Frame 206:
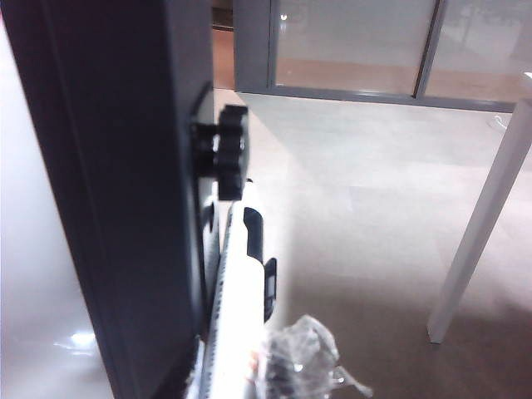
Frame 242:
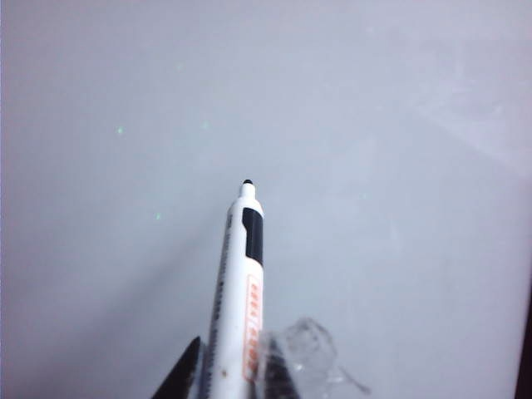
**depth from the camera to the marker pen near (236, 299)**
11.2 cm

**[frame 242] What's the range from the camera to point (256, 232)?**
14.4 cm

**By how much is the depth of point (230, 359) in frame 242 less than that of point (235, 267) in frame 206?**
2.9 cm

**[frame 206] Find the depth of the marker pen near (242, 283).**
11.9 cm

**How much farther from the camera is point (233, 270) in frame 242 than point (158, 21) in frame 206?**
5.8 cm

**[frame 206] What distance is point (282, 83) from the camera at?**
239.0 cm

